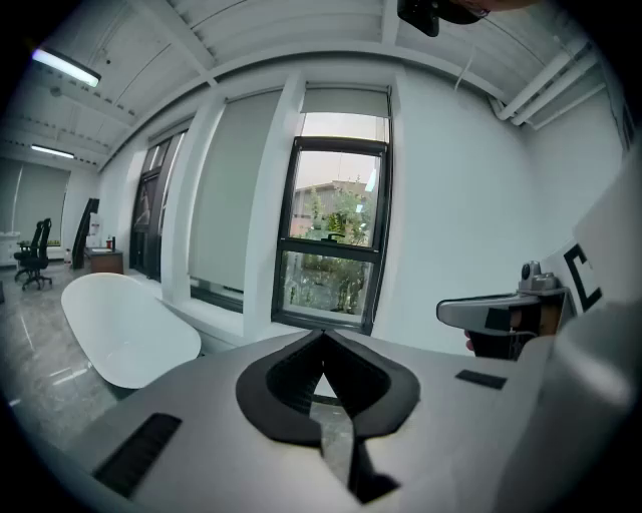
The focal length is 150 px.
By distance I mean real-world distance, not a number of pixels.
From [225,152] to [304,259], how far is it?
3.947 feet

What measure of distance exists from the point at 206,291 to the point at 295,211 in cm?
133.2

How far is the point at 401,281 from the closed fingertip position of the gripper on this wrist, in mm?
758

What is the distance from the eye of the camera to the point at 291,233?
3.904 ft

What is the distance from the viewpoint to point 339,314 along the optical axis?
1.24 meters

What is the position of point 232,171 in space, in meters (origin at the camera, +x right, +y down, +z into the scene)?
(-0.742, -0.705, 1.053)

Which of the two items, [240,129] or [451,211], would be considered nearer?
[451,211]

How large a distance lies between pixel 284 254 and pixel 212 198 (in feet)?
2.65

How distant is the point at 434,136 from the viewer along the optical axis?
0.66 meters

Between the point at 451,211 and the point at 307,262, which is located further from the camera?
the point at 307,262

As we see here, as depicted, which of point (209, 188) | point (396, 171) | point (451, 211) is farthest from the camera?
point (209, 188)

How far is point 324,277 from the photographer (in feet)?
4.06

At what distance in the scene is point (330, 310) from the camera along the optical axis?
1.25m

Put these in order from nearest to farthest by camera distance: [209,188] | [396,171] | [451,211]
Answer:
[451,211] → [396,171] → [209,188]

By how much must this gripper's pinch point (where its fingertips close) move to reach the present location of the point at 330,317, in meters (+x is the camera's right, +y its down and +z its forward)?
(0.065, 0.465, 1.136)

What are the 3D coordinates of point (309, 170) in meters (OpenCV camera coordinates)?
(-0.102, -0.705, 1.141)

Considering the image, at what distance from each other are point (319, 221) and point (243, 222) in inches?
22.84

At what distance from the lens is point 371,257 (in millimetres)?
1053

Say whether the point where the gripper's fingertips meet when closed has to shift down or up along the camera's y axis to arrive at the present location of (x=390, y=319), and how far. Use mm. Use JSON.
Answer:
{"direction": "down", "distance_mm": 290}

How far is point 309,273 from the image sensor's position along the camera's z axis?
125.0 cm

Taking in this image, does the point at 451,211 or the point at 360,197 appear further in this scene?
the point at 360,197

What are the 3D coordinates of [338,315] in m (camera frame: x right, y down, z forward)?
(0.141, 0.499, 1.240)

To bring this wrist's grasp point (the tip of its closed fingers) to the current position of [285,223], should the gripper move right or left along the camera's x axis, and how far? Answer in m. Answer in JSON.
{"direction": "left", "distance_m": 0.283}

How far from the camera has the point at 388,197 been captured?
0.98 meters

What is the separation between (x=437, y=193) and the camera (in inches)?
26.95

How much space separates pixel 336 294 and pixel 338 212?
657 millimetres

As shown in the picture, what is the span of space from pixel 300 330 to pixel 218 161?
1.62m
